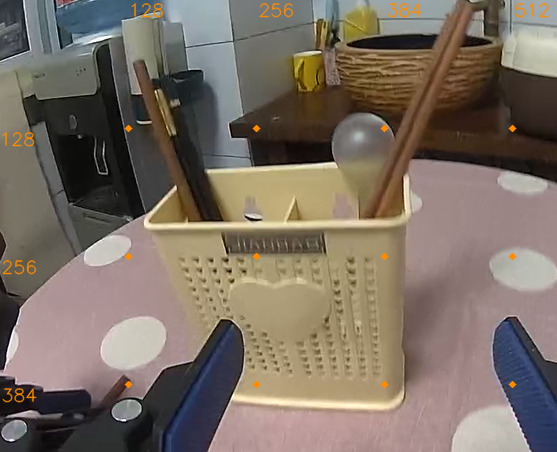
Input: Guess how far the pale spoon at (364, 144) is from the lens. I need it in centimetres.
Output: 23.5
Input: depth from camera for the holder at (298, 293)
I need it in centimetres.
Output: 22.3
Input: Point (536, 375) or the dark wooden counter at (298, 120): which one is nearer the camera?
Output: point (536, 375)
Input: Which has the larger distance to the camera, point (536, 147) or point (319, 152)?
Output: point (319, 152)
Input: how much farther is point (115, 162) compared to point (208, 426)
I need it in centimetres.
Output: 83.8
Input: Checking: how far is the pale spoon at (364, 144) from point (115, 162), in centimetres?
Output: 82.5
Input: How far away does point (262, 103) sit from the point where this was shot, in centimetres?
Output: 107.4
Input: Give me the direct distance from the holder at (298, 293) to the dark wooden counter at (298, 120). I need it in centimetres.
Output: 72.8
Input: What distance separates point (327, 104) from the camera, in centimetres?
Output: 98.2
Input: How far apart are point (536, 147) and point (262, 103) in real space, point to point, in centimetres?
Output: 68.3
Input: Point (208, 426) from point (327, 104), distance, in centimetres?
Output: 96.0
